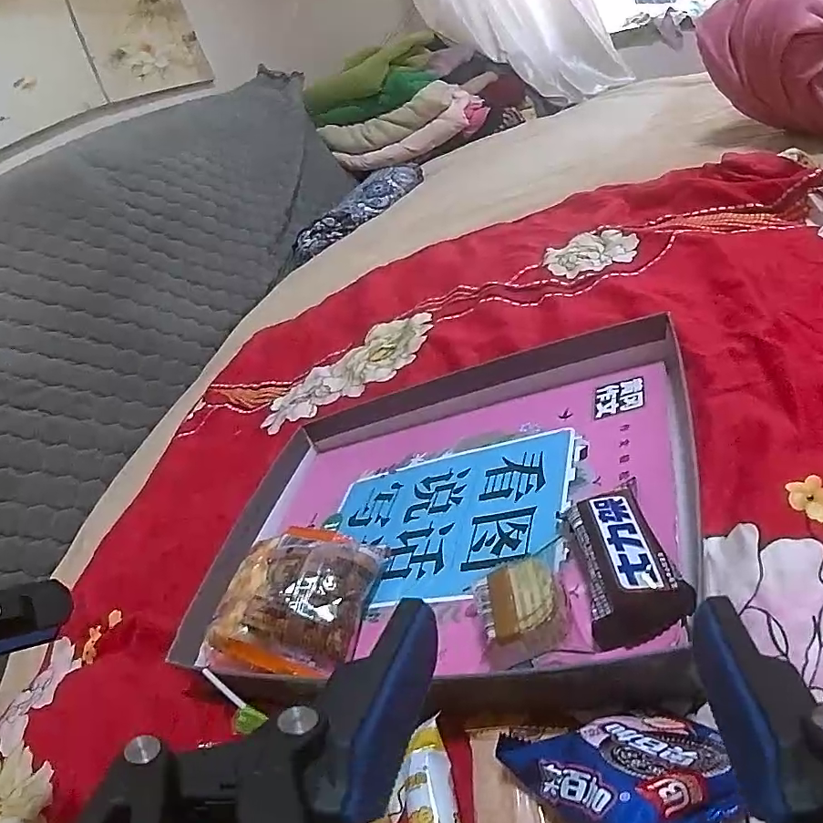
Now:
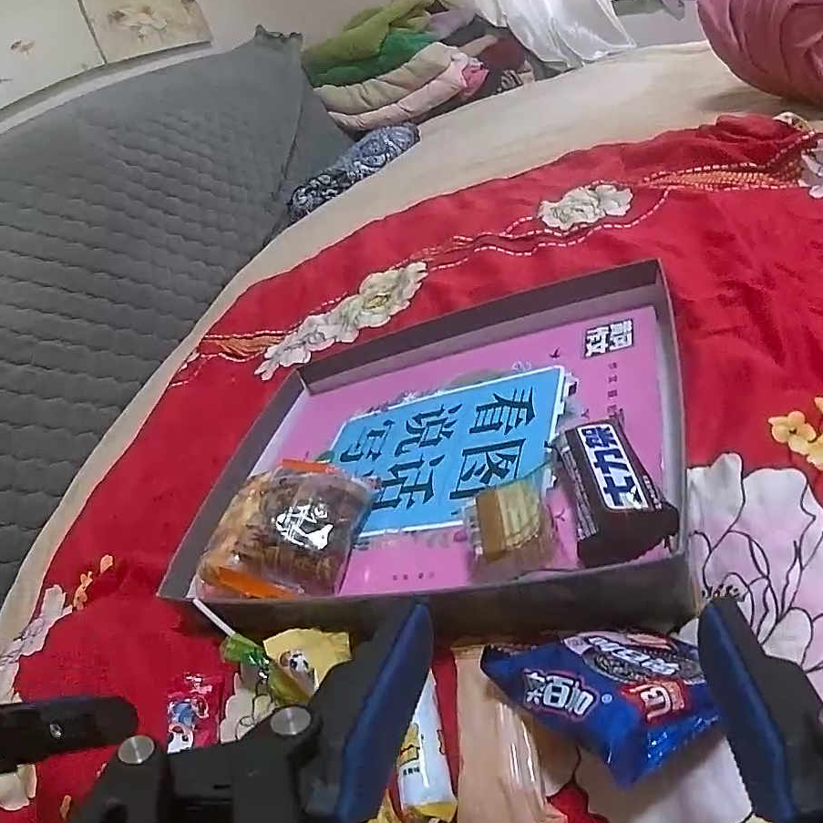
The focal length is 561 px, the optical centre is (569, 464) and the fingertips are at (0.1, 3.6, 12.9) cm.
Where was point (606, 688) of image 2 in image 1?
[624, 785]
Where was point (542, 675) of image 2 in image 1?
[559, 768]
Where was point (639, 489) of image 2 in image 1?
[654, 568]
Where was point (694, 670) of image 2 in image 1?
[712, 759]
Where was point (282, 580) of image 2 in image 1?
[293, 652]
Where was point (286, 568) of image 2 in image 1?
[296, 641]
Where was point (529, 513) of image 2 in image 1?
[542, 594]
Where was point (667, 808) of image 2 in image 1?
out of view
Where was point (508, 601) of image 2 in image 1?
[521, 681]
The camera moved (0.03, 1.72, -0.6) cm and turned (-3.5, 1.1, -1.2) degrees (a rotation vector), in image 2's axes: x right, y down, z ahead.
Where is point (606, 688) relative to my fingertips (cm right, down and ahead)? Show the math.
In image 1: (624, 785)
Lens distortion: too large to triangulate
Estimated depth ~ 14.3 cm
Right of the camera ~ 1.0 cm
Down from the camera ~ 6.1 cm
Offset = (right, down, depth) - fingertips = (1.0, 6.1, 14.3) - (0.1, 3.6, 12.9) = (0.9, 2.5, 1.4) cm
Between the fingers? no
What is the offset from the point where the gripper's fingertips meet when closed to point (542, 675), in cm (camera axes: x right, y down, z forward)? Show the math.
In image 1: (559, 768)
Lens distortion: too large to triangulate
Estimated depth ~ 16.0 cm
Right of the camera ~ -0.8 cm
Down from the camera ~ 6.3 cm
Offset = (right, down, depth) - fingertips = (-0.8, 6.3, 16.0) - (0.1, 3.6, 12.9) = (-0.9, 2.7, 3.1) cm
Between the fingers? no
